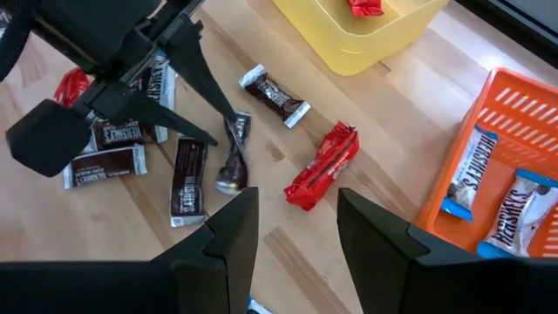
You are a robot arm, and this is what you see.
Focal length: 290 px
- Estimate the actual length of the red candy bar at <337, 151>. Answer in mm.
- approximately 81mm
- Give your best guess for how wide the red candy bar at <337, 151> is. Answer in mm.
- approximately 23mm
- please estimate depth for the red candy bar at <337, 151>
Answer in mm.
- approximately 234mm
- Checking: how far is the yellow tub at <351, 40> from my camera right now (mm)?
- approximately 232mm
